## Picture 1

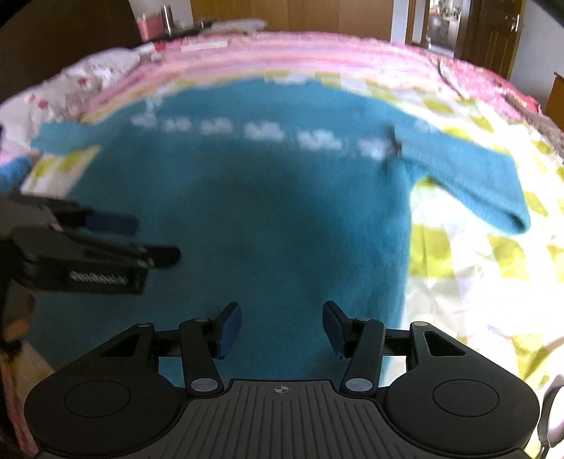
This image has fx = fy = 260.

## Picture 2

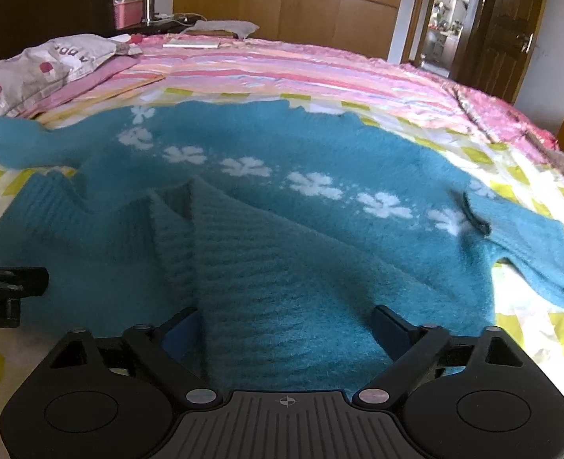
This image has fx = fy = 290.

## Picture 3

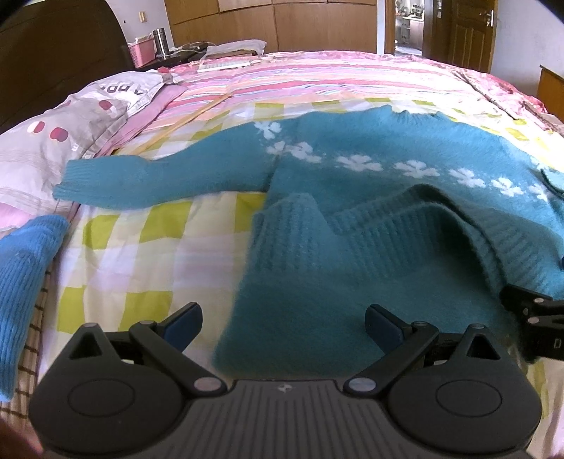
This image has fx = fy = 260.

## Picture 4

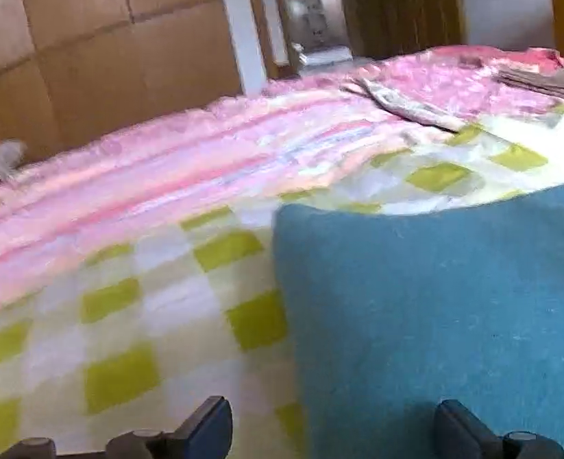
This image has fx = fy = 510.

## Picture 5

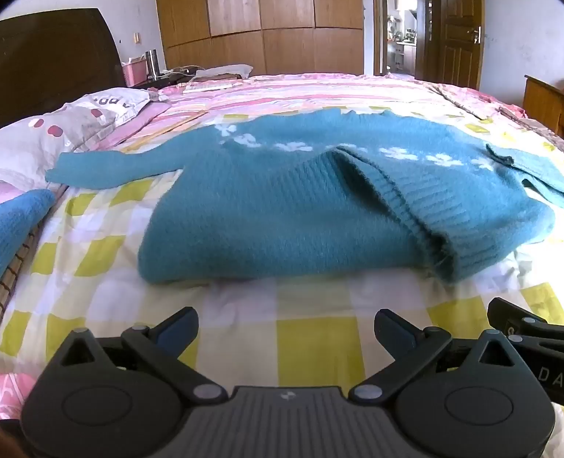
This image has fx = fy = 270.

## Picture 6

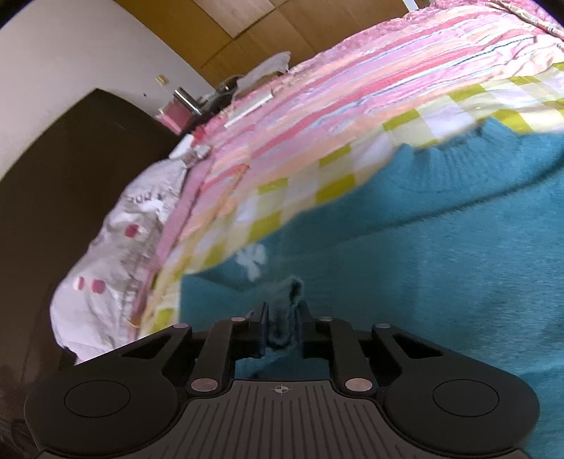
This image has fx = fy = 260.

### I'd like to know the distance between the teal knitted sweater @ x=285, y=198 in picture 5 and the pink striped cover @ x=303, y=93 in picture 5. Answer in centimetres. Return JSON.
{"result_cm": 62.1}

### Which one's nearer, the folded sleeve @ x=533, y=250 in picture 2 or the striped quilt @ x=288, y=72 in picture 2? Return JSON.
{"result": "folded sleeve"}

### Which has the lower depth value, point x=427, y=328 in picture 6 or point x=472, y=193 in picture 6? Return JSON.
{"result": "point x=427, y=328 in picture 6"}

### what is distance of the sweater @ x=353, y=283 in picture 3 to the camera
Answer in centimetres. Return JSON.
{"result_cm": 18.1}

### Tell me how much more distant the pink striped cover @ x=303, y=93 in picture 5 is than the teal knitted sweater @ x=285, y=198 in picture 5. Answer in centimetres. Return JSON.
{"result_cm": 49.1}

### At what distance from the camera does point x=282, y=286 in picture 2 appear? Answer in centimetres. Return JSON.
{"result_cm": 15.6}

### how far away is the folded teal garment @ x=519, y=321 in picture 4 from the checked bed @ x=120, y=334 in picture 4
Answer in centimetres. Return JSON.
{"result_cm": 28.4}

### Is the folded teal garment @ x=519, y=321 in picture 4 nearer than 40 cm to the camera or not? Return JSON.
{"result": true}

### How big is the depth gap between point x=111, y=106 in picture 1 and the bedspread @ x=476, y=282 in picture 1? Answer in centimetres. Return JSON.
{"result_cm": 33.0}

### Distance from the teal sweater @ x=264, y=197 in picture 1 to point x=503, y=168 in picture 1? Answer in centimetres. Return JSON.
{"result_cm": 29.8}

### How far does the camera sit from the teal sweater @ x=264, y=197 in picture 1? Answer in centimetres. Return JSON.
{"result_cm": 24.3}

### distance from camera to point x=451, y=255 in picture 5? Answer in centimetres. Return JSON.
{"result_cm": 16.1}

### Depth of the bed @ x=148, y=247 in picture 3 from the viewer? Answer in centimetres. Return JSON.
{"result_cm": 24.6}

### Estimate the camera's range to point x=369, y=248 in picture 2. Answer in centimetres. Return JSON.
{"result_cm": 23.3}

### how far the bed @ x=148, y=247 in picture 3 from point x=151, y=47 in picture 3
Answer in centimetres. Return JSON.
{"result_cm": 143.1}

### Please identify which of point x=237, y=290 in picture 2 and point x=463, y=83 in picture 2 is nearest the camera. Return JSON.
{"result": "point x=237, y=290 in picture 2"}

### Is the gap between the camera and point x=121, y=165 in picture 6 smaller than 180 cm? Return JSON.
{"result": true}

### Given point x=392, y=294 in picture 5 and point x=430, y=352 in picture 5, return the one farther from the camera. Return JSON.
{"result": "point x=392, y=294 in picture 5"}

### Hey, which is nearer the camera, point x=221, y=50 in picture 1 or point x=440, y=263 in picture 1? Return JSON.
{"result": "point x=440, y=263 in picture 1"}

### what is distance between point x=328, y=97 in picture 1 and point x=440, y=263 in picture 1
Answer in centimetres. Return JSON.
{"result_cm": 29.4}

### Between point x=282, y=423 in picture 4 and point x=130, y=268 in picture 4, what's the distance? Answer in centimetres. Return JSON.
{"result_cm": 26.3}

